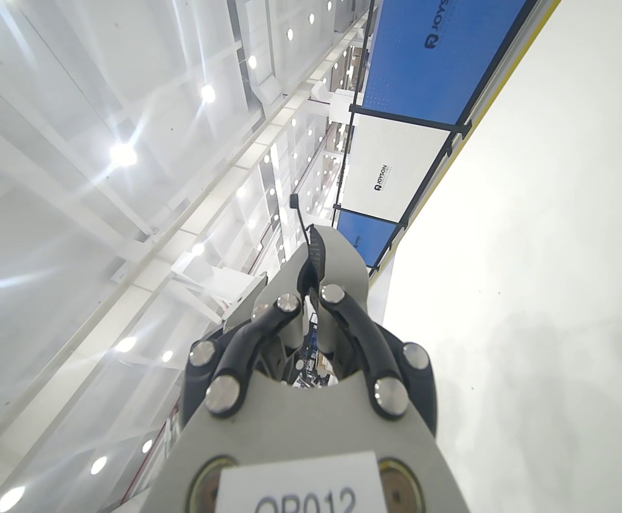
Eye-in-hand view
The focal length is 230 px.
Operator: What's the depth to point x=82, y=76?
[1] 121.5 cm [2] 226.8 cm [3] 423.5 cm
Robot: 3
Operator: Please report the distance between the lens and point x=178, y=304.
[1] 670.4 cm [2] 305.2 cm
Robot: 1
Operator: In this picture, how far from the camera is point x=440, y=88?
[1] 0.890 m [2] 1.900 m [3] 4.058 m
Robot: 2
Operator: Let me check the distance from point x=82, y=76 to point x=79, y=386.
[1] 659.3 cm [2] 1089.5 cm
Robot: 1
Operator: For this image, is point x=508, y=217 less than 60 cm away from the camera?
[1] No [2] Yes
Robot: 2
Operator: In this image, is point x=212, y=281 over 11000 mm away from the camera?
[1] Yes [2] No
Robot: 2
